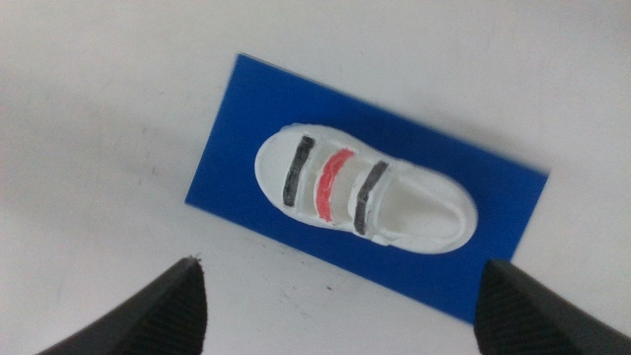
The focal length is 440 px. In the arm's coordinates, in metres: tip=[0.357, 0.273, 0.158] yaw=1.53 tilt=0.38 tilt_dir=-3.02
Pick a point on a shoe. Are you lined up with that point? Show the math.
Shoe: pixel (360, 192)
Going straight down, the gripper lands at: (341, 241)
Gap right in the picture ≈ 0.010 m
Gap up in the picture ≈ 0.028 m
Picture right, in the arm's axes = (cos(yaw), sin(yaw)) = (cos(1.53), sin(1.53)) = (0.041, 0.999)
Picture up, in the arm's axes = (-sin(yaw), cos(yaw)) = (-0.999, 0.041)
Move = gap right * picture right + gap up * picture up = 0.010 * (0.041, 0.999) + 0.028 * (-0.999, 0.041) = (-0.028, 0.011) m
New position = tip + move = (0.357, 0.273) + (-0.028, 0.011) = (0.329, 0.284) m
Length of the move = sqrt((-0.028)^2 + 0.011^2) = 0.030 m
Lined up (within 0.02 m)? 0.030 >= 0.02, so no
